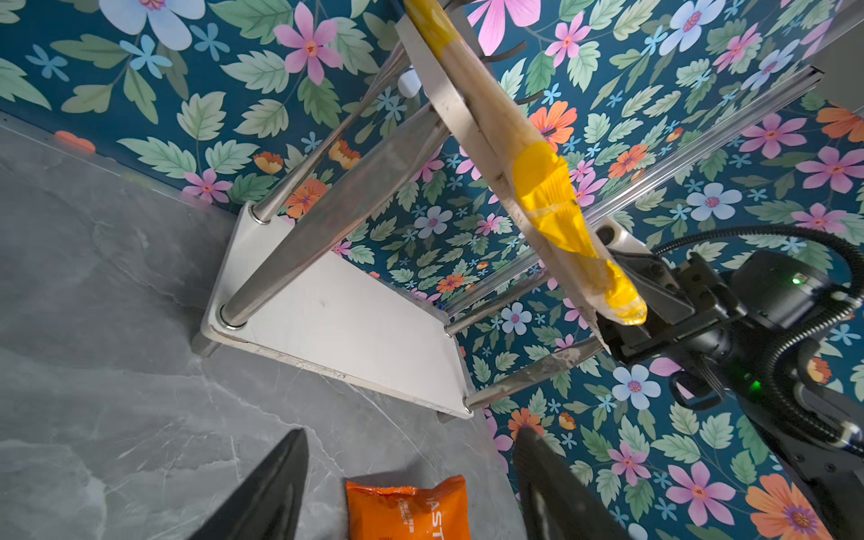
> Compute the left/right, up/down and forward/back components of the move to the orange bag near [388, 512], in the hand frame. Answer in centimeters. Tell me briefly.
3.5 centimeters left, 32.1 centimeters down and 14.0 centimeters forward, gripper frame.
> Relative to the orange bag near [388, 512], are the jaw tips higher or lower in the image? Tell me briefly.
The jaw tips are higher in the image.
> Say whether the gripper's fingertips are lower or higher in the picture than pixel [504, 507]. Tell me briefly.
The gripper's fingertips are higher in the picture.
